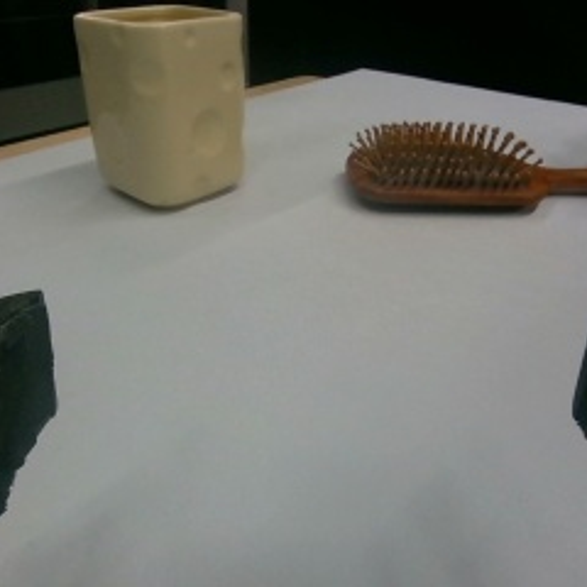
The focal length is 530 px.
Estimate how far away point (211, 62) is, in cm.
31.4
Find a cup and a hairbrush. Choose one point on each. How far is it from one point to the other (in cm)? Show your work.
Cup: pixel (162, 50), depth: about 29.0 cm
Hairbrush: pixel (421, 165), depth: about 33.8 cm
Gap in the image plane: about 16.4 cm
Depth gap = 33.8 - 29.0 = 4.8 cm
Total distance = sqrt(gap in the image plane^2 + depth gap^2) = sqrt(16.4^2 + 4.8^2) = 17.1 cm
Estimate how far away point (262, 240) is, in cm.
31.6
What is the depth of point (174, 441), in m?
0.189
